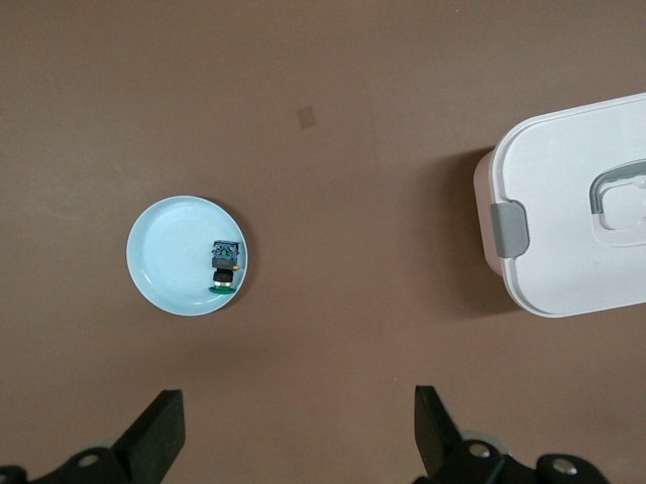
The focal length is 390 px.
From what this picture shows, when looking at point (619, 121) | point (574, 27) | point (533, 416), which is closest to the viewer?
point (619, 121)

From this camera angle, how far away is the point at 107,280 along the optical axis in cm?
61.0

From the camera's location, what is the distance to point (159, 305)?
0.59 meters

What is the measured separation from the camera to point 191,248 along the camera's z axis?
1.972ft

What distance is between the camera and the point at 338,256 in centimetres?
60.3

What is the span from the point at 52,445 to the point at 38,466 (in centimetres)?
4.5

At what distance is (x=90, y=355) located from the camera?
2.053 ft

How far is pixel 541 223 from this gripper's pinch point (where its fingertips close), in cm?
38.5

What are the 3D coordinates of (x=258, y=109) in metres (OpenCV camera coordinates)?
(-0.100, -0.202, 0.576)

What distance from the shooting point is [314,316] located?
61.5cm

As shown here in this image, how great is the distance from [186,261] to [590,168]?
55.1 centimetres

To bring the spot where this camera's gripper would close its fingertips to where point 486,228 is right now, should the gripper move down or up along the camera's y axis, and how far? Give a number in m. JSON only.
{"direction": "up", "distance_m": 0.086}

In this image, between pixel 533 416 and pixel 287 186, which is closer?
pixel 287 186

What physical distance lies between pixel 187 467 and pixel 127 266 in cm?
34.9

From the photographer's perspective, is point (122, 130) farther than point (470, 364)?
No

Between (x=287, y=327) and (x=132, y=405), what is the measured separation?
289 millimetres

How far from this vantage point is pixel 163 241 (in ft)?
1.96

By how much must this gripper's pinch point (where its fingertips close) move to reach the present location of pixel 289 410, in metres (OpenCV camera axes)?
(-0.051, 0.206, 0.471)

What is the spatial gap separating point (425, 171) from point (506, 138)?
0.522 feet

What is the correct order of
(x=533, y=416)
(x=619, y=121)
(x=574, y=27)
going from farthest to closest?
(x=533, y=416)
(x=574, y=27)
(x=619, y=121)

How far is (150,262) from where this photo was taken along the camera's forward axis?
0.60m

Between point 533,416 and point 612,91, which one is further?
point 533,416

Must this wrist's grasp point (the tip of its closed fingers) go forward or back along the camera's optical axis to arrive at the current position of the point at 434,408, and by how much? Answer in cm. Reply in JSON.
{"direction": "back", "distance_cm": 3.7}

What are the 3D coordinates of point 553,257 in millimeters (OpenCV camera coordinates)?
(260, 13, 445)

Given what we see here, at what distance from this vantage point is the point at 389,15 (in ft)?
1.83

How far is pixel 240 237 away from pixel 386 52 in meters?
0.34

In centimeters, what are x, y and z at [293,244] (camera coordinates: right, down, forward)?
(-5.1, -0.3, 60.1)
